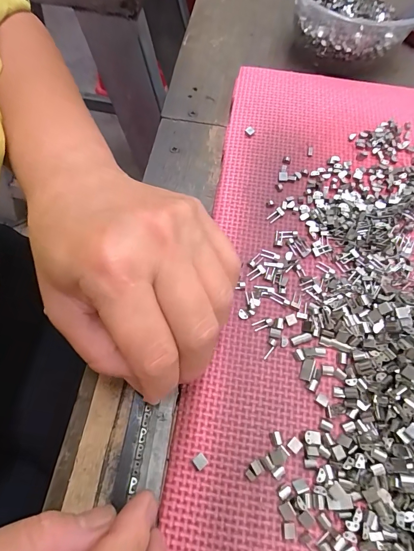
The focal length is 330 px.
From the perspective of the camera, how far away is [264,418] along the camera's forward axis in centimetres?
18.6

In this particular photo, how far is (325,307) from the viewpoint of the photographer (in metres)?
0.209

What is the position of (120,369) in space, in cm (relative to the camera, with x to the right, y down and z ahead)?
(-4.0, 4.3, 15.2)

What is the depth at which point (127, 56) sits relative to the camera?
1.854 feet

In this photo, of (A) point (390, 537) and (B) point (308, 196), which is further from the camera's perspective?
(B) point (308, 196)

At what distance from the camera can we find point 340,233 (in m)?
0.232

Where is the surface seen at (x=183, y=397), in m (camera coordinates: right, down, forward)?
(-0.013, 0.069, 0.189)

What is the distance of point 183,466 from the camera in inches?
6.90

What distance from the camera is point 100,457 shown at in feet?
0.607

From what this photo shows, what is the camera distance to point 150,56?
575 millimetres

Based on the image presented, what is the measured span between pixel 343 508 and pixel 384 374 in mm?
71

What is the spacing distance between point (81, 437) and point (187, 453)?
0.062m

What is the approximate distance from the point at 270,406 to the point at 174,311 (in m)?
0.097

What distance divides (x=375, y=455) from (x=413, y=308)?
0.285ft

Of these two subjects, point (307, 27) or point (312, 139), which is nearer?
point (312, 139)

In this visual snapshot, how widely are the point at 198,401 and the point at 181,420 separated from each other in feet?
0.044

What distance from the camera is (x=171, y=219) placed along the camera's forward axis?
0.132 m

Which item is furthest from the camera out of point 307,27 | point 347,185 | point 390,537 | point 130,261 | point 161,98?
point 161,98

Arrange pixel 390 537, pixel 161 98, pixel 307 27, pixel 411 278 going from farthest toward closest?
pixel 161 98 > pixel 307 27 > pixel 411 278 > pixel 390 537

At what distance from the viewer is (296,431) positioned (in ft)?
0.606

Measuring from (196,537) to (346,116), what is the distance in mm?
314

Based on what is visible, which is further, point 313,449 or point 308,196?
point 308,196

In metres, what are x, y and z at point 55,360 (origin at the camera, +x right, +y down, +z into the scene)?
(-0.160, 0.090, 0.350)
